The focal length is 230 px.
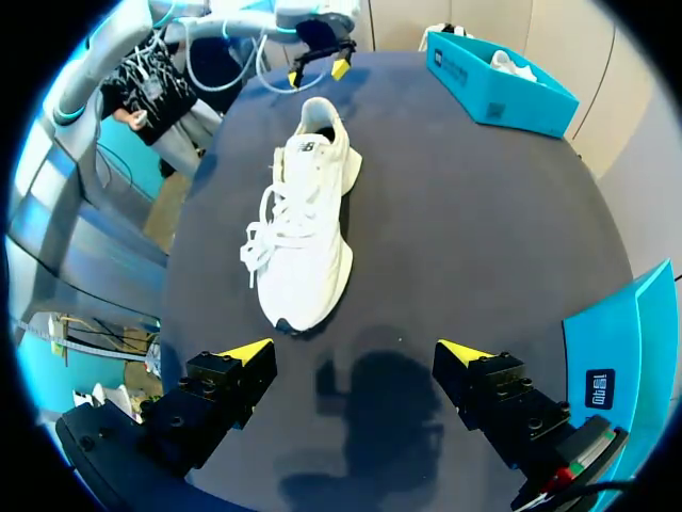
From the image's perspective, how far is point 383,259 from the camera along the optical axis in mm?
274

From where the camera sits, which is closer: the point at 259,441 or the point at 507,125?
the point at 259,441

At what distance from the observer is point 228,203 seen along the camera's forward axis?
0.34 meters

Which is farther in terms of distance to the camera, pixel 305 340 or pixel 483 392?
pixel 305 340

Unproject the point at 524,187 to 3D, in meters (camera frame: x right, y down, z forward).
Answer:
(0.292, -0.130, 0.292)

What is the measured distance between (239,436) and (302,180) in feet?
1.12

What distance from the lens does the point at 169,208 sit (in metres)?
1.50

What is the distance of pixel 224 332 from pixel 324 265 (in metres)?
0.18

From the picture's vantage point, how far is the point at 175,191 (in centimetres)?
157.9

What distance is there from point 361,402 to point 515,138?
1.831 ft

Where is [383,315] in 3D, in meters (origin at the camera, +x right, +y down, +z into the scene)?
(0.031, 0.060, 0.250)

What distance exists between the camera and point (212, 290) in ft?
0.93

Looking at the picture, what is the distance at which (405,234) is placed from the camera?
28.3 cm

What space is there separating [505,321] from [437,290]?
3.97 inches

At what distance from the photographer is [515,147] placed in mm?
328

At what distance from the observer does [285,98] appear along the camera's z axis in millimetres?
470

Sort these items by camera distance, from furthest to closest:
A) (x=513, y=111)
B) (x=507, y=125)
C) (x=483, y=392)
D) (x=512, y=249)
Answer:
(x=507, y=125) > (x=513, y=111) > (x=512, y=249) > (x=483, y=392)

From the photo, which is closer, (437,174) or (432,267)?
(432,267)

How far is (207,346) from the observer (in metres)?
0.25

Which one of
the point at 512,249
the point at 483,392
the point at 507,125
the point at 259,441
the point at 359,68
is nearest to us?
the point at 483,392

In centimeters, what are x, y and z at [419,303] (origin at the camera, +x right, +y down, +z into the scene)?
(7.3, 4.8, 24.9)

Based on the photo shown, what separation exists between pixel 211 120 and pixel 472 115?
124.2 centimetres

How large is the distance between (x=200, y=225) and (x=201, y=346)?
0.700 ft
